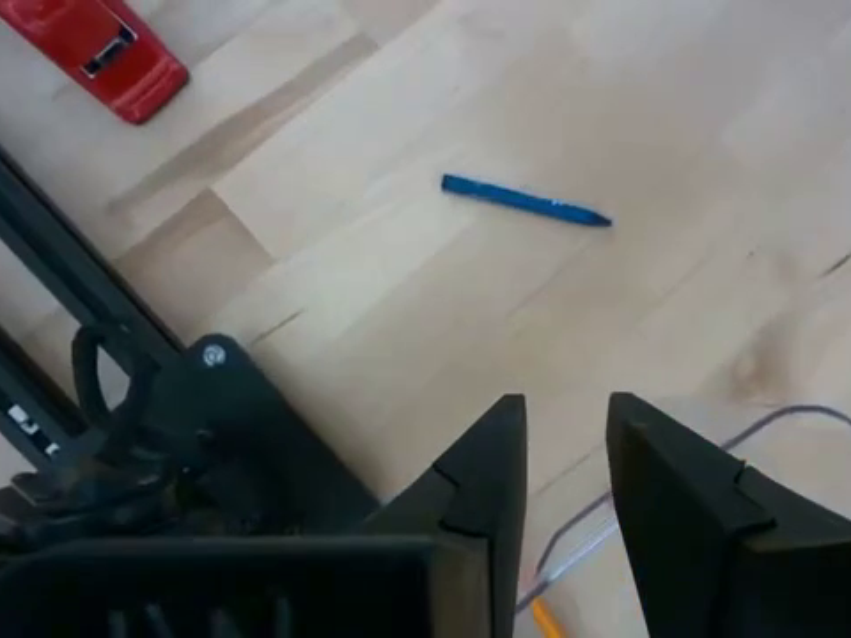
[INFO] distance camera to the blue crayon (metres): 0.294
